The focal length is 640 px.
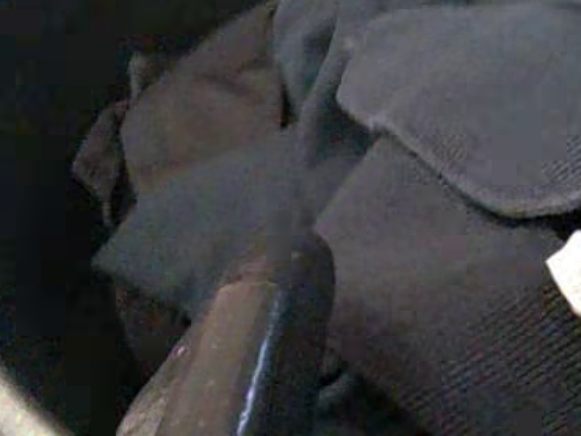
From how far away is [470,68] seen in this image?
156 mm

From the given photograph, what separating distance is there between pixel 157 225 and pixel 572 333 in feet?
0.58

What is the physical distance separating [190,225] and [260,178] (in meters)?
0.03

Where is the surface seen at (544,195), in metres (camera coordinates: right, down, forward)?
(0.049, -0.004, 0.117)

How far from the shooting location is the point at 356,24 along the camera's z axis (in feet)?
0.71

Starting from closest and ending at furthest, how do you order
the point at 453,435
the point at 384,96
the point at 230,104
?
the point at 453,435 < the point at 384,96 < the point at 230,104

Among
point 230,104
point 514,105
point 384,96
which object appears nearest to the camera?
point 514,105

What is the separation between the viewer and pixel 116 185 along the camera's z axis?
0.31 m

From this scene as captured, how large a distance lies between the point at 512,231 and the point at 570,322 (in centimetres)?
2.2

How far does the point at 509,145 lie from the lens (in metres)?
0.13

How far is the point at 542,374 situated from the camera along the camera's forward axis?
0.342 feet

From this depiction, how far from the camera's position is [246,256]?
0.08m

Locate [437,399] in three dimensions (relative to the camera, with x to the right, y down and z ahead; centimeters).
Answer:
(2.7, 3.3, 11.2)

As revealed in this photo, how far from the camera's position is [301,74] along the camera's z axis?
0.23 meters

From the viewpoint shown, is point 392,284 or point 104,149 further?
point 104,149

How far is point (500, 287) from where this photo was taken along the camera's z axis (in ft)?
0.37

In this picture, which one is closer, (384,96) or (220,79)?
(384,96)

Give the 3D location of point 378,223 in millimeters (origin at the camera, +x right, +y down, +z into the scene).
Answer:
(20, 1, 140)

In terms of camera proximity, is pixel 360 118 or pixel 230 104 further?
pixel 230 104

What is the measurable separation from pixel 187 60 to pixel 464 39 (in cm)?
17.6

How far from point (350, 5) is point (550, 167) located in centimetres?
12.0

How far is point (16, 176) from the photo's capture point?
24.8 centimetres
